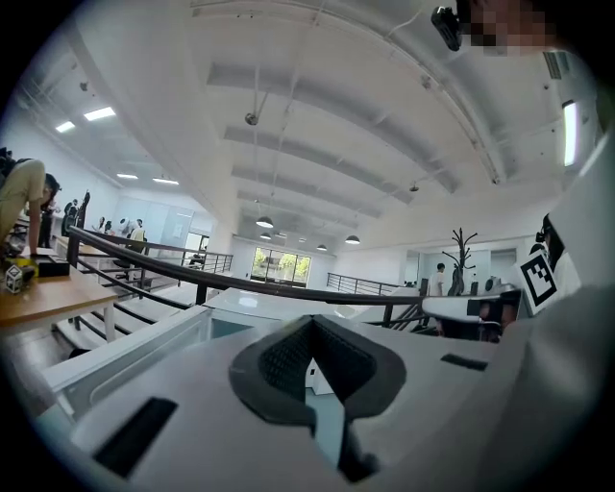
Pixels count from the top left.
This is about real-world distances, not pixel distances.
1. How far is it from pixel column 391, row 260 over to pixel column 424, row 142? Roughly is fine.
404 cm
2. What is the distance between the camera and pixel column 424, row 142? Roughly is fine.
214 cm
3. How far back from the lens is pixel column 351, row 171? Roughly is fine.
360 cm
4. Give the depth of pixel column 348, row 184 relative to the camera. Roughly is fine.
417 cm
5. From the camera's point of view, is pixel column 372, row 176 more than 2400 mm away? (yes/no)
yes
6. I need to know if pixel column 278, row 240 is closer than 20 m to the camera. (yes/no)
yes
